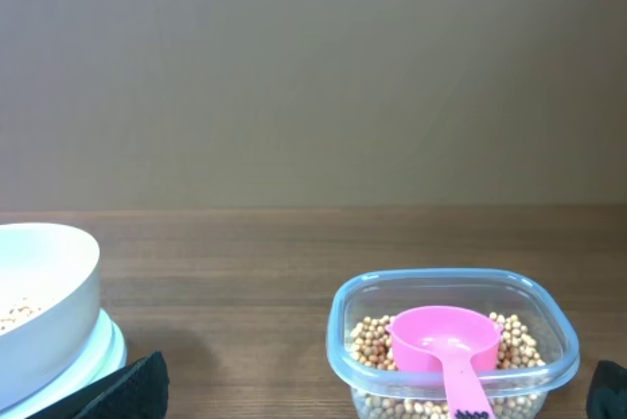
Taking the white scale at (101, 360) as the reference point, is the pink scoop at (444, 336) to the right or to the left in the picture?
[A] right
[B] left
A
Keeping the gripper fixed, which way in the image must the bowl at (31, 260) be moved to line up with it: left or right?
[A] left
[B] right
B
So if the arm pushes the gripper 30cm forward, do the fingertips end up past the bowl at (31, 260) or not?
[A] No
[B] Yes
B
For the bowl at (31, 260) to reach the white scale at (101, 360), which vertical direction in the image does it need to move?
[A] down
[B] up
A
